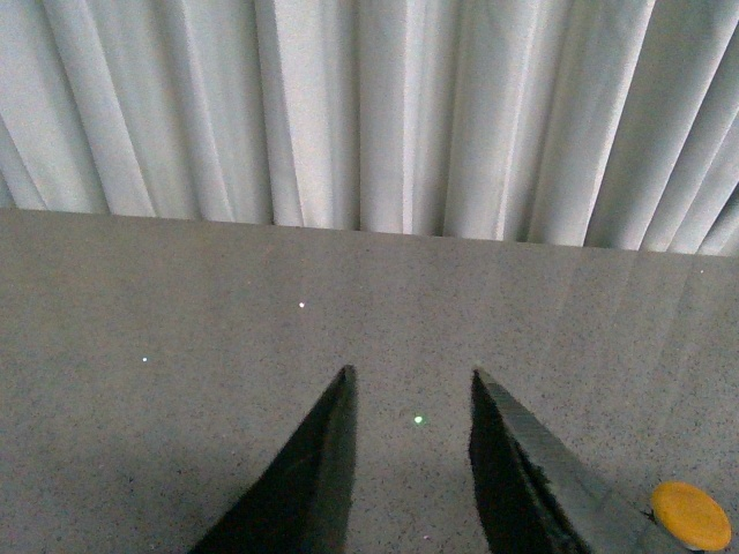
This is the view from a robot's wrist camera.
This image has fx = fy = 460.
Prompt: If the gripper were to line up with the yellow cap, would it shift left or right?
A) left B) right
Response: B) right

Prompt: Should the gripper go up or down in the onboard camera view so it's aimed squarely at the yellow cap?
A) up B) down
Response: B) down

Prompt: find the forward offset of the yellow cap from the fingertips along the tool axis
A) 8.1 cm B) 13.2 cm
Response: A) 8.1 cm

